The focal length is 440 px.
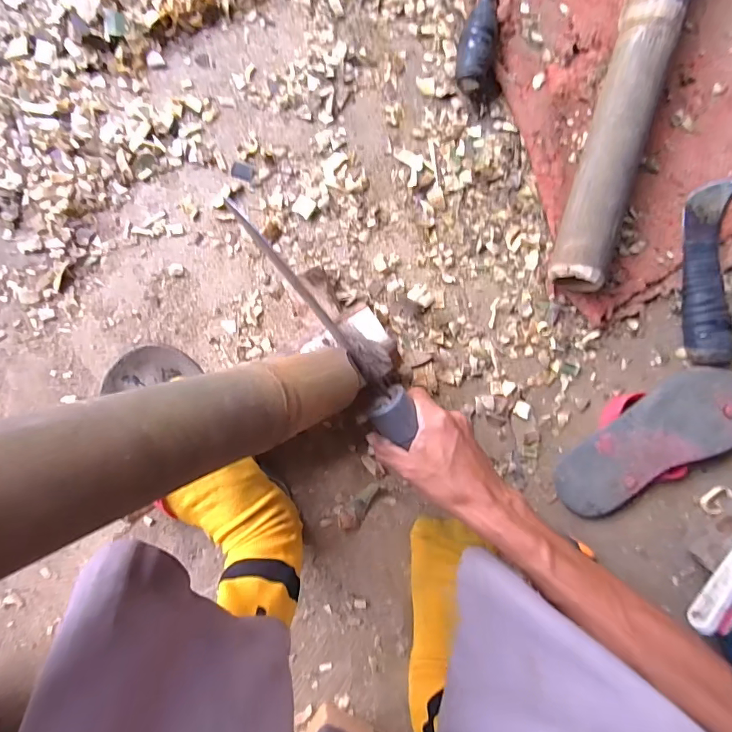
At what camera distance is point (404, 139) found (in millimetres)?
470

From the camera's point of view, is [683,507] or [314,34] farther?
[683,507]

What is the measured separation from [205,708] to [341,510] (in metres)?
0.257

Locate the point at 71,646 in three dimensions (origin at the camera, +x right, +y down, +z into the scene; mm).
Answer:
(-129, 121, 202)

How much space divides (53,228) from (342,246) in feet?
0.969

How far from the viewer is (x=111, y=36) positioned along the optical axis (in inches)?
16.61

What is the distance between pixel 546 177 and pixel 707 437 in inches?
12.72

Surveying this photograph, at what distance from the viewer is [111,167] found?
441 mm

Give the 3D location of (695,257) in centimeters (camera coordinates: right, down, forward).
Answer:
(36.4, -12.3, 48.4)

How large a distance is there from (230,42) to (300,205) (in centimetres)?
18.8

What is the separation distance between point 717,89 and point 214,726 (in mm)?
729

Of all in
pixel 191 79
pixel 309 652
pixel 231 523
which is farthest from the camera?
pixel 309 652

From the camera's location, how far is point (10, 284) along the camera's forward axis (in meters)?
0.445

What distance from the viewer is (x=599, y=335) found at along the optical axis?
497mm

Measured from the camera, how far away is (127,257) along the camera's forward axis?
0.455 m

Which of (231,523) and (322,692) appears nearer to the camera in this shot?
(231,523)

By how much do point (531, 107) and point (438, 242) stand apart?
0.573 feet

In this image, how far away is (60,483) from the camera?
0.159 m

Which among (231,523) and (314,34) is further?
(314,34)

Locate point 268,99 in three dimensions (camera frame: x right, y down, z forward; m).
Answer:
(-0.104, -0.286, 0.453)

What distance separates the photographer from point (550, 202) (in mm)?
474

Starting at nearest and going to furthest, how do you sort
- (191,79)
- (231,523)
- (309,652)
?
(231,523) → (191,79) → (309,652)

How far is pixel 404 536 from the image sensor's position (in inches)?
19.42
